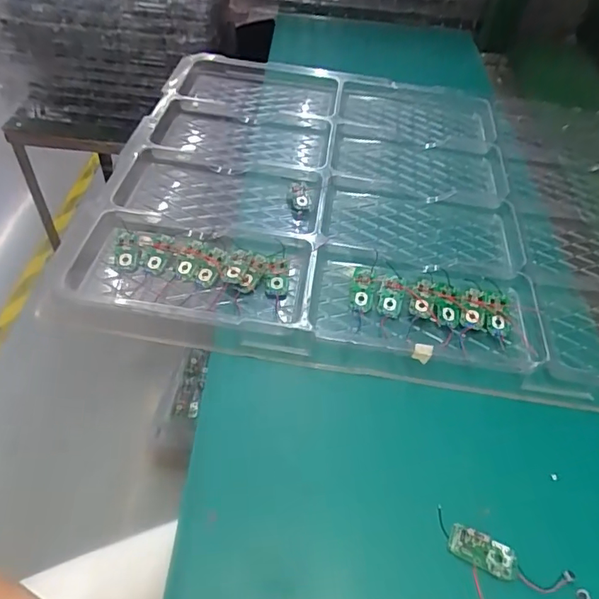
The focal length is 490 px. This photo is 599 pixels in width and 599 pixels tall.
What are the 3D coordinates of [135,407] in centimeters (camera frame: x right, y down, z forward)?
(-38.2, 25.2, 114.6)

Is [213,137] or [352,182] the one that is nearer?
[352,182]

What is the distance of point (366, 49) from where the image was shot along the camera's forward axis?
798 millimetres

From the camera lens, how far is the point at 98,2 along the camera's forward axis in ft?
2.845

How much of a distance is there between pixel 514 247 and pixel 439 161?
137mm

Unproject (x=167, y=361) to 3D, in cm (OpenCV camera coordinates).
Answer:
(-30.3, 14.2, 112.6)

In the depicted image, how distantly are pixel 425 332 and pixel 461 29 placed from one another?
60.6 cm

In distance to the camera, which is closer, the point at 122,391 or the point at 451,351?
the point at 451,351

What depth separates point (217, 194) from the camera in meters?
0.457

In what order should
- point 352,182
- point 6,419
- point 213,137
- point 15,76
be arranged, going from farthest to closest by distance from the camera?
point 6,419
point 15,76
point 213,137
point 352,182

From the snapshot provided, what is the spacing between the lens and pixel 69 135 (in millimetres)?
1022

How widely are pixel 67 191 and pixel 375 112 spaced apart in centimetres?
108.5

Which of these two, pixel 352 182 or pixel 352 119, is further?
pixel 352 119

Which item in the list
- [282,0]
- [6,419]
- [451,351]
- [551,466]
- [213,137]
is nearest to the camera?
[551,466]

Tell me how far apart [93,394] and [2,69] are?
2.316 feet

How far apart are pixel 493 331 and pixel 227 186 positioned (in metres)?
0.269

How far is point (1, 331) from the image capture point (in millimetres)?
1143

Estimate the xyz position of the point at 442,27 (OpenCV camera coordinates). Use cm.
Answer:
(21.8, -41.6, 75.0)

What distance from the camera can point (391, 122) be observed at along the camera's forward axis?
1.812 ft

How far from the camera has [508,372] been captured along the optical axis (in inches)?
13.91

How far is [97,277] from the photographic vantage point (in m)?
0.381

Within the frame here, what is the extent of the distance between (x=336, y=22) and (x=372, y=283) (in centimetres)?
52.8

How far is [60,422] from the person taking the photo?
1.149m
